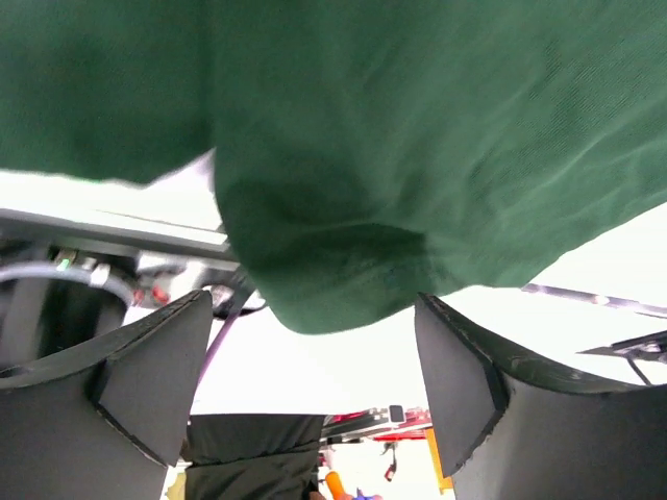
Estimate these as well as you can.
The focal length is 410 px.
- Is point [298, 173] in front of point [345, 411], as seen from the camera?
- Yep
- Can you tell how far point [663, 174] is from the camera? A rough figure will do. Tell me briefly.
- Close to 6 inches.
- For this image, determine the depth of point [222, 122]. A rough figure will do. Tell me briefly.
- Roughly 5 inches.
